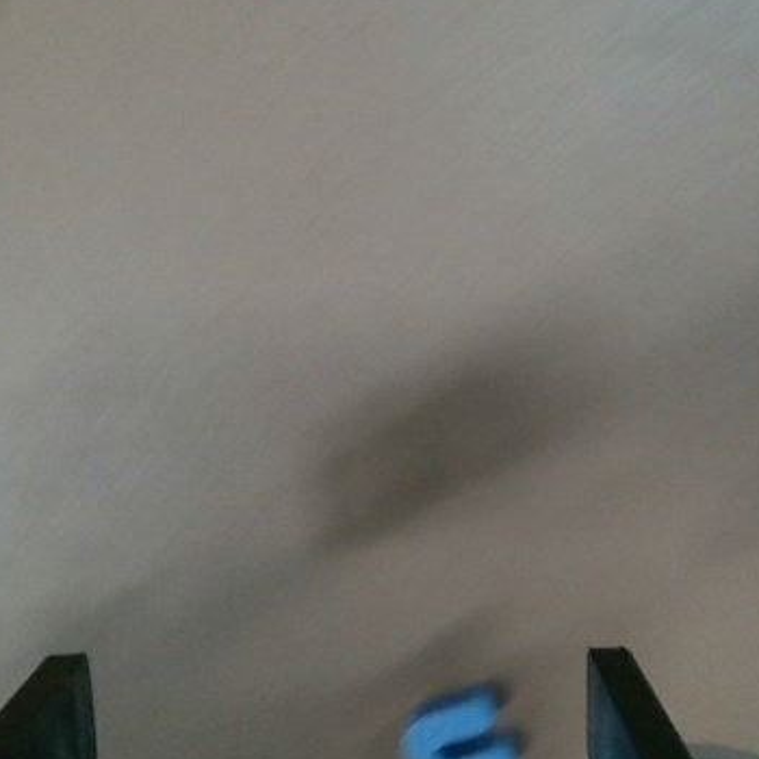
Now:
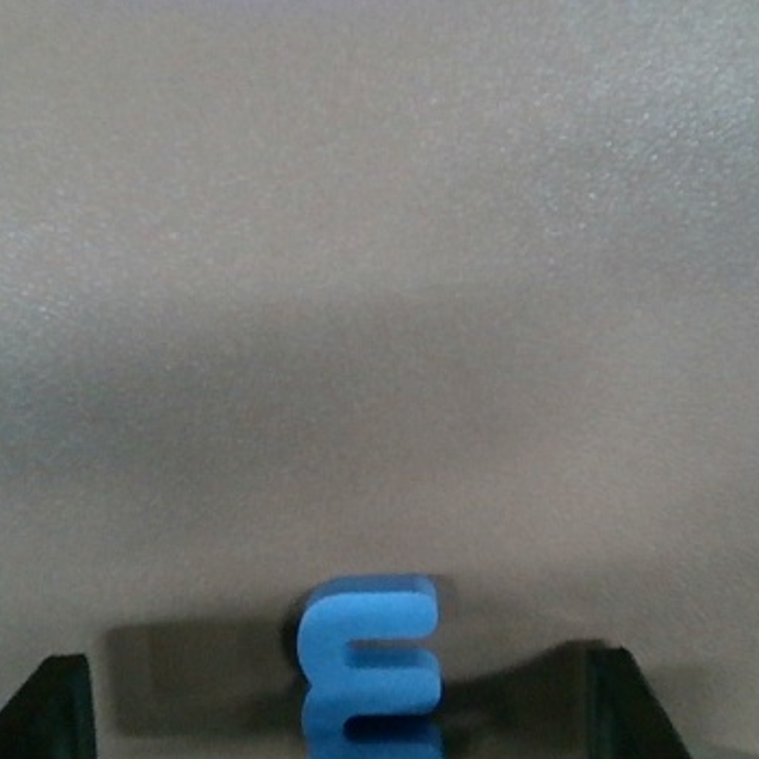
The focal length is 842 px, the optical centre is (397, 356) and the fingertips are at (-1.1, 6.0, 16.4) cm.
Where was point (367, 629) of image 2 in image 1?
[453, 729]
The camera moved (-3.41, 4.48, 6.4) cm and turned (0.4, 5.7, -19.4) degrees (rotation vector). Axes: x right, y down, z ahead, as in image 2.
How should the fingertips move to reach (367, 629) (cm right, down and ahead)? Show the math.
Same point in image 1: (453, 729)
Lens distortion: small
With the camera's turn undone = (453, 729) rotated by (-0.4, -5.7, 19.4) degrees = (242, 721)
Shift in x = 242 - 367 = -125 px
Pixels from centre = 242 - 397 = -155 px
Depth = (focal length * move right - pixels from centre * move ahead) / shift = (842 * (-3.41) - (-155) * 6.4) / (-125) = (-2871.22 - (-992)) / (-125) = -1879.22 / (-125) = 15.0 cm
Right of the camera = (x - centre x) * depth / focal length = (367 - 397) * 15.0 / 842 = -0.5 cm
Down from the camera = (y - centre y) * depth / focal length = (629 - 356) * 15.0 / 842 = 4.9 cm
Offset = (right, down, depth) - fingertips = (-0.5, 4.9, 15.0) - (-1.1, 6.0, 16.4) = (0.6, -1.1, -1.4) cm
Between the fingers? maybe
